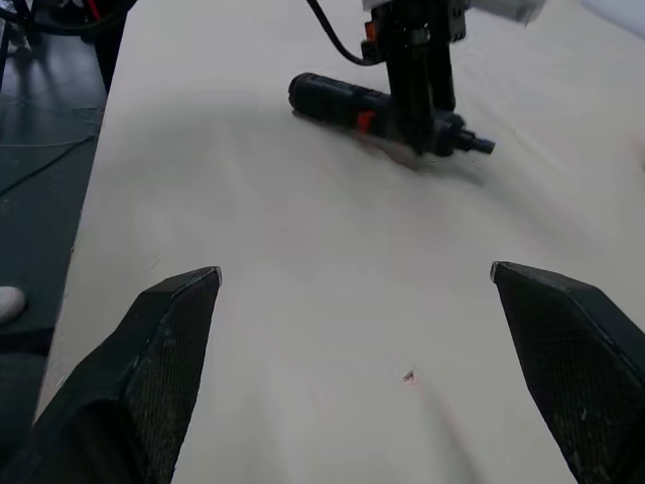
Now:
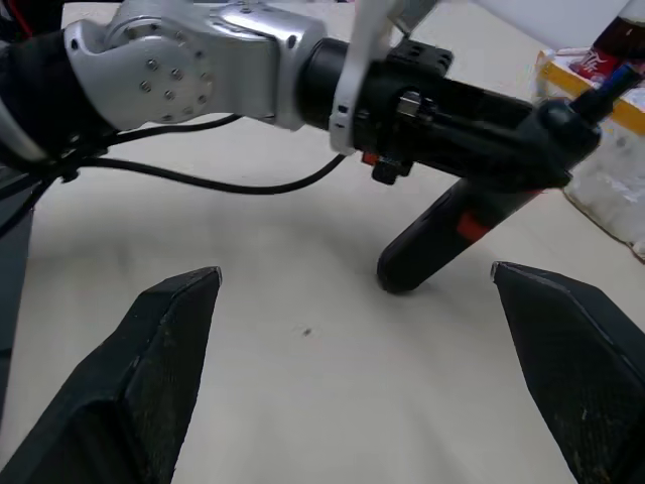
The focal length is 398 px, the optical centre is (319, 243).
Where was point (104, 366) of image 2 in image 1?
on the gripper
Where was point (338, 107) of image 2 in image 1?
moved
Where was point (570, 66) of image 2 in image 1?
out of view
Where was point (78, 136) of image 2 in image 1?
moved
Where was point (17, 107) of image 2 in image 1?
moved
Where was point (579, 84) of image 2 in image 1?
out of view
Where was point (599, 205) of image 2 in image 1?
out of view
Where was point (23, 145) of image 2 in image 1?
moved
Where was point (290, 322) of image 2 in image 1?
[385, 360]
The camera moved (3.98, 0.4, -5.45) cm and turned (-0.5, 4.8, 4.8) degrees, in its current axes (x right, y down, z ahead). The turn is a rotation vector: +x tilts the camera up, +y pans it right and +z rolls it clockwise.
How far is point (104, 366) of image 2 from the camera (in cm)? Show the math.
Same point in image 1: it moves with the camera, so can't triangulate
Estimated depth ≈ 6.0 cm
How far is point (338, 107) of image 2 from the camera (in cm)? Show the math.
Same point in image 1: it moved, so can't triangulate
Estimated depth ≈ 20.2 cm
